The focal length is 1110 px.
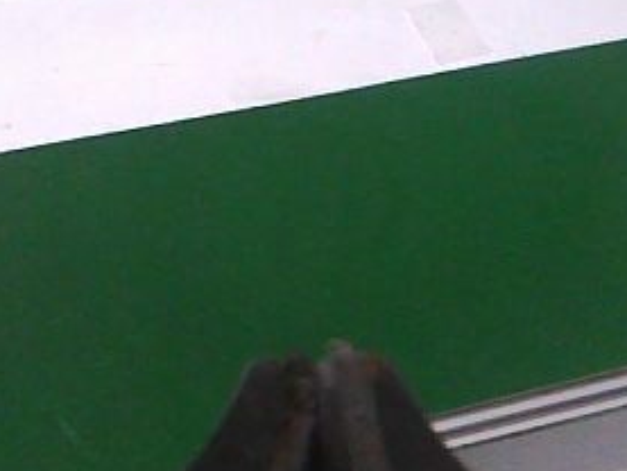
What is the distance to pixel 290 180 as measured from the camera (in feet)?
1.345

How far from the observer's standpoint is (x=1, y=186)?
0.404 meters

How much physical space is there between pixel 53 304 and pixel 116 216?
0.138 ft

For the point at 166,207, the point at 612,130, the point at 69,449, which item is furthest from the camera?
the point at 612,130

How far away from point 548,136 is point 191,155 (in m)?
0.138

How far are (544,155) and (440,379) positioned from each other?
0.110 metres

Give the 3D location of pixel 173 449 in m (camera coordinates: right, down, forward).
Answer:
(-0.042, 0.064, 0.339)

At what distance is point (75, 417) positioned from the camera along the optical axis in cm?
34.5

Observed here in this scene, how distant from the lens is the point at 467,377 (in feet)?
1.172

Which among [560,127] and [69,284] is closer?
[69,284]

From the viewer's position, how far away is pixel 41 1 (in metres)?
0.579

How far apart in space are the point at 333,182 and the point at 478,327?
0.260 feet

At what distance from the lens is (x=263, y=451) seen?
96 mm

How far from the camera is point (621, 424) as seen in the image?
1.406 feet

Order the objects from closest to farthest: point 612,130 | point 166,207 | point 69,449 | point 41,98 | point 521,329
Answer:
point 69,449, point 521,329, point 166,207, point 612,130, point 41,98

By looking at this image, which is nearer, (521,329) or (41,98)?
(521,329)

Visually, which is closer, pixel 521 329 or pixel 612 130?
pixel 521 329

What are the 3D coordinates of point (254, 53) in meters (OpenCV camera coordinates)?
(-0.030, -0.092, 0.558)

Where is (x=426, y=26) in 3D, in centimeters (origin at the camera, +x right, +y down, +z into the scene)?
(5.9, -10.9, 57.5)

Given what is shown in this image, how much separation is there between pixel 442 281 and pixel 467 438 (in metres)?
0.054

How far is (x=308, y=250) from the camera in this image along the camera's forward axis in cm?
38.9

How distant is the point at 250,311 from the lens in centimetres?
37.2

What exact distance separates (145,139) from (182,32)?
0.522 ft
